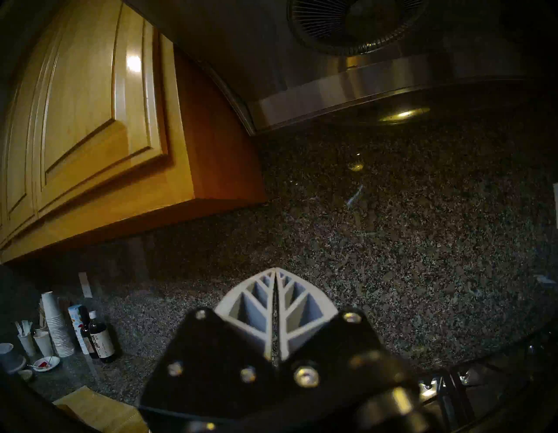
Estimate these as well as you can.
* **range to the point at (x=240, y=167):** 39.7 cm.
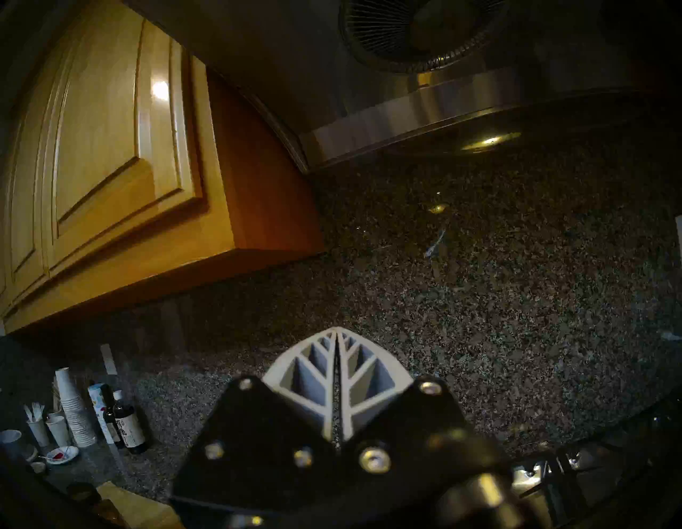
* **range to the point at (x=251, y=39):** 23.9 cm.
